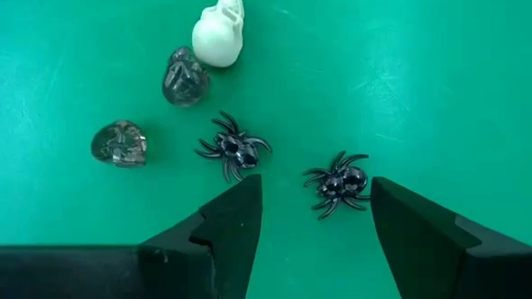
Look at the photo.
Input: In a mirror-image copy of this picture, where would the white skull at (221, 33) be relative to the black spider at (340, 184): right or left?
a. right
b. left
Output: a. right
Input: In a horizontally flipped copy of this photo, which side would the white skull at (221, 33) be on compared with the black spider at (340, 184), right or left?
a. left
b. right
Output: b. right
